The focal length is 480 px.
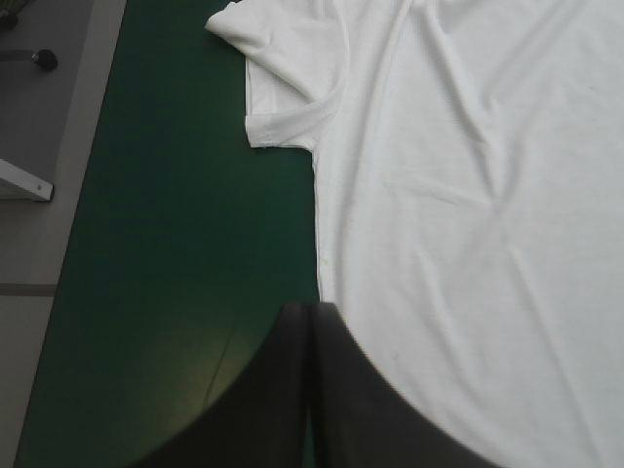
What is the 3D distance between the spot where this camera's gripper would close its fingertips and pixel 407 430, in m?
0.055

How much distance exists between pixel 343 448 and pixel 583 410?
1.084ft

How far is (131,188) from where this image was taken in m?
0.450

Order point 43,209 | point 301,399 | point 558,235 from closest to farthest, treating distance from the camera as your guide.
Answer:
1. point 301,399
2. point 558,235
3. point 43,209

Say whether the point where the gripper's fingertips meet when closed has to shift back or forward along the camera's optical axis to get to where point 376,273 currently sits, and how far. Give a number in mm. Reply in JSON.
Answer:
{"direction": "forward", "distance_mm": 257}

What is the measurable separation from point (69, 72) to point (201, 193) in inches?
53.41

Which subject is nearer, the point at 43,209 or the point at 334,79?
the point at 334,79

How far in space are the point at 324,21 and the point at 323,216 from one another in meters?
0.194

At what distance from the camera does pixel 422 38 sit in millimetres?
435

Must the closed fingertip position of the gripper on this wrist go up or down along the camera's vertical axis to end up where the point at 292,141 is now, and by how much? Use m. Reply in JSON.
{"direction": "up", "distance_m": 0.092}

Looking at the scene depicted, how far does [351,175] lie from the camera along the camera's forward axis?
40.7 centimetres

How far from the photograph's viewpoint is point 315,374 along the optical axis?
0.094 meters

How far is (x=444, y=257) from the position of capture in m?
0.371

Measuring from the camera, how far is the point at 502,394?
0.332 meters

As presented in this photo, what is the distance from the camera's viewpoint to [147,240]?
1.409ft

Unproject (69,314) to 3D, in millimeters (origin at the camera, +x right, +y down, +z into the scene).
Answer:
(-207, 91, 423)

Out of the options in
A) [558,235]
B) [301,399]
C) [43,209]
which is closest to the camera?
[301,399]

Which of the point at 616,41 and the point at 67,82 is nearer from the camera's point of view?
the point at 616,41

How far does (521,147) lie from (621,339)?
0.505 feet

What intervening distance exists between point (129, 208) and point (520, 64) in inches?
14.32

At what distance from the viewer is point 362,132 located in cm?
41.6

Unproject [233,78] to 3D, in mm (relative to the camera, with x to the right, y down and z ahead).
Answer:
(-71, -126, 464)

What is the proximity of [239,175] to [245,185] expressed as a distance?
0.011 metres

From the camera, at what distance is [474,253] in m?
0.366

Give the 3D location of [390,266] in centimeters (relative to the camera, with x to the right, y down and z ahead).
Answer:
(6.4, 4.4, 37.6)

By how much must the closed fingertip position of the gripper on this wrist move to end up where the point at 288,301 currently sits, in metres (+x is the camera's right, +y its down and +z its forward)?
(-0.018, 0.042, 0.266)

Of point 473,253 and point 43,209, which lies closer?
point 473,253
